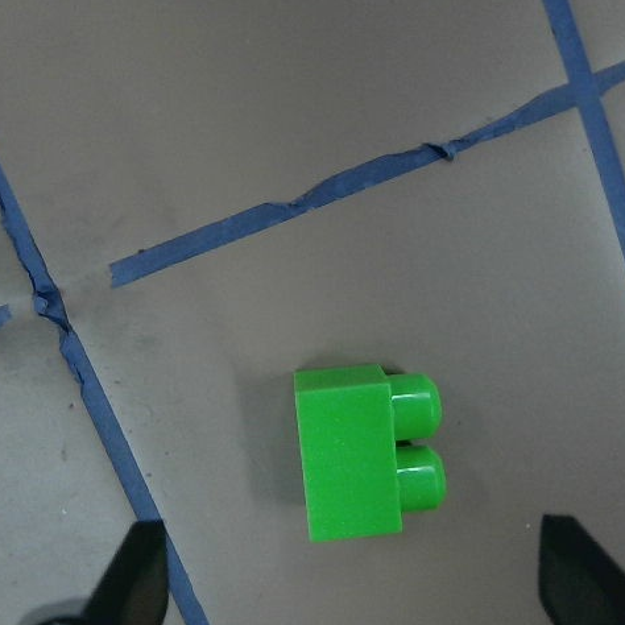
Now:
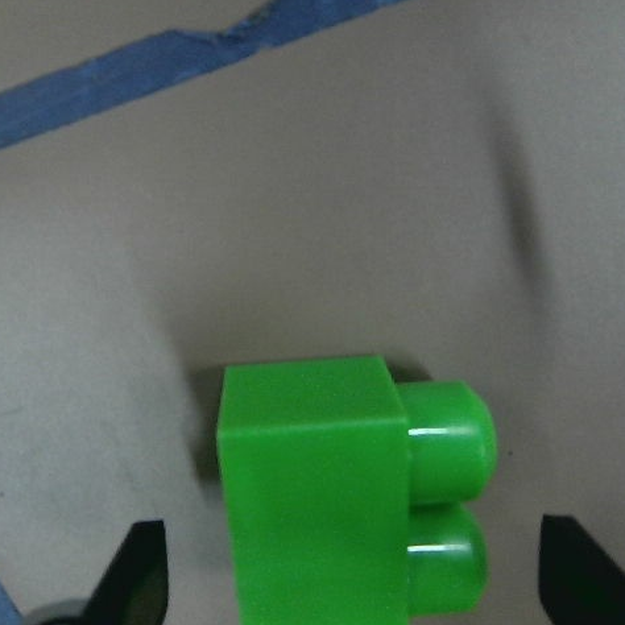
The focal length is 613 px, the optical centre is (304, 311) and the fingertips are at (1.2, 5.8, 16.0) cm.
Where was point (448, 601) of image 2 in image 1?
[424, 501]
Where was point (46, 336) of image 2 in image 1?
[198, 358]
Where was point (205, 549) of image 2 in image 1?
[280, 487]
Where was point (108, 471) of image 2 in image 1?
[225, 433]
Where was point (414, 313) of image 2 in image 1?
[394, 338]
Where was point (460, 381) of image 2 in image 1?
[422, 373]
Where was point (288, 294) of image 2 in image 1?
[327, 330]
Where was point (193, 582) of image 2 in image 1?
[274, 513]
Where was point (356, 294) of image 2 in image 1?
[363, 329]
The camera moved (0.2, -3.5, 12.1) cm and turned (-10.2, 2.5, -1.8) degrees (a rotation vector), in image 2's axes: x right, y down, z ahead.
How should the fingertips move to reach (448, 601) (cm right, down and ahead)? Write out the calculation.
In image 1: (424, 501)
Lens distortion: small
Without the rotation = (424, 501) rotated by (10.2, -2.5, 1.8) degrees = (388, 389)
Parallax in y = 389 - 601 = -212 px
Pixels from centre = 389 - 311 = 78 px
Depth = (focal length * move down - pixels from centre * move ahead) / parallax = (613 * (-3.5) - 78 * 12.1) / (-212) = (-2145.5 - 943.8) / (-212) = -3089.3 / (-212) = 14.6 cm
Right of the camera = (x - centre x) * depth / focal length = (448 - 304) * 14.6 / 613 = 3.4 cm
Down from the camera = (y - centre y) * depth / focal length = (601 - 311) * 14.6 / 613 = 6.9 cm
Offset = (right, down, depth) - fingertips = (3.4, 6.9, 14.6) - (1.2, 5.8, 16.0) = (2.2, 1.1, -1.4) cm
If I closed now, would that point be between the fingertips? maybe
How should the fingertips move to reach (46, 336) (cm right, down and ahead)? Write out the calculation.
In image 1: (198, 358)
Lens distortion: small
Without the rotation = (198, 358) rotated by (10.2, -2.5, 1.8) degrees = (170, 245)
Parallax in x = 170 - 46 = 124 px
Pixels from centre = 170 - 304 = -134 px
Depth = (focal length * move right - pixels from centre * move ahead) / parallax = (613 * 0.2 - (-134) * 12.1) / 124 = (122.6 - (-1621.4)) / 124 = 1744 / 124 = 14.1 cm
Right of the camera = (x - centre x) * depth / focal length = (46 - 304) * 14.1 / 613 = -5.9 cm
Down from the camera = (y - centre y) * depth / focal length = (336 - 311) * 14.1 / 613 = 0.6 cm
Offset = (right, down, depth) - fingertips = (-5.9, 0.6, 14.1) - (1.2, 5.8, 16.0) = (-7.1, -5.2, -1.9) cm
If I closed now, would that point be between the fingertips? no
